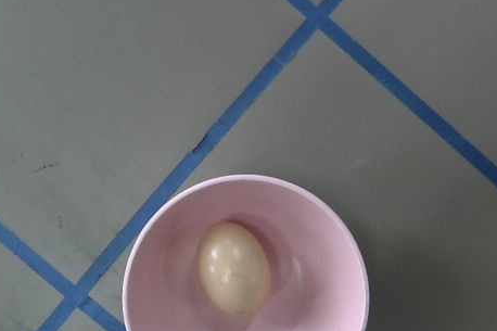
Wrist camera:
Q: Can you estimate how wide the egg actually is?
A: About 4.4 cm
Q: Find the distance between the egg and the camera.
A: About 30.0 cm
